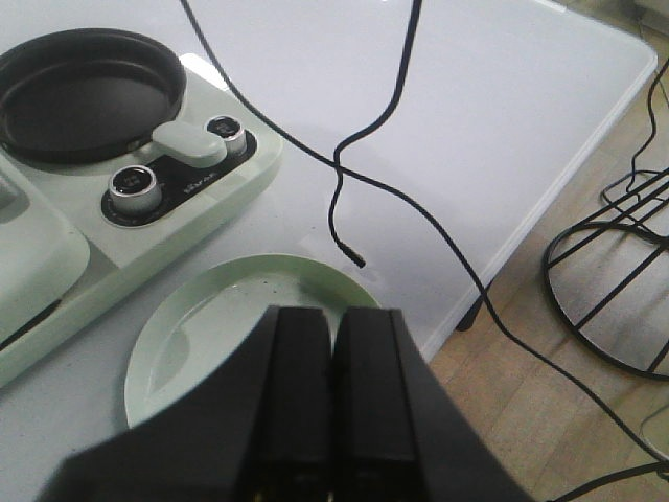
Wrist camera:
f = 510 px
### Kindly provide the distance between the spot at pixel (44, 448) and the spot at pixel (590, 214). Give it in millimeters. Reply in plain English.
The direct distance between the spot at pixel (44, 448) and the spot at pixel (590, 214) works out to 1615 mm.

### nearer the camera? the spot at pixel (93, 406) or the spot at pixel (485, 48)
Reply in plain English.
Of the spot at pixel (93, 406) and the spot at pixel (485, 48), the lower depth value goes to the spot at pixel (93, 406).

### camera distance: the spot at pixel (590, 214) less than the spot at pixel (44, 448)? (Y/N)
N.

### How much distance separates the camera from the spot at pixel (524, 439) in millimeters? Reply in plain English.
From the lens, the spot at pixel (524, 439) is about 1149 mm away.

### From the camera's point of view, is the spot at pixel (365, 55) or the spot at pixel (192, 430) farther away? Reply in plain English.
Seen from the camera, of the spot at pixel (192, 430) and the spot at pixel (365, 55) the further one is the spot at pixel (365, 55).

